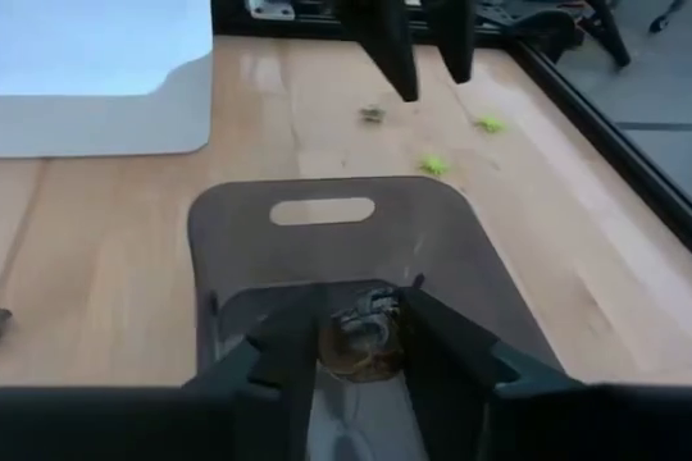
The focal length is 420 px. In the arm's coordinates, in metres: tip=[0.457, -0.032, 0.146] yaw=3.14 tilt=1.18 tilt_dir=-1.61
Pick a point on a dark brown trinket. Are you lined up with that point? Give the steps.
Dark brown trinket: at (363, 345)
Going straight down, the gripper lands at: (352, 302)
Offset right in the picture ≈ 0.001 m
Offset up in the picture ≈ -0.015 m
Picture right, in the arm's axes = (cos(yaw), sin(yaw)) = (cos(3.14), sin(3.14)) = (-1.000, 0.002)
Picture up, in the arm's axes = (-sin(yaw), cos(yaw)) = (-0.002, -1.000)
Move = offset right × picture right + offset up × picture up = 0.001 × (-1.000, 0.002) + (-0.015) × (-0.002, -1.000) = (-0.001, 0.015) m
Goal = tip + move = (0.457, -0.032) + (-0.001, 0.015) = (0.456, -0.017) m
Length of the move = √((-0.001)² + 0.015²) = 0.015 m
Lined up (within 0.02 m)? 0.015 < 0.02, so yes
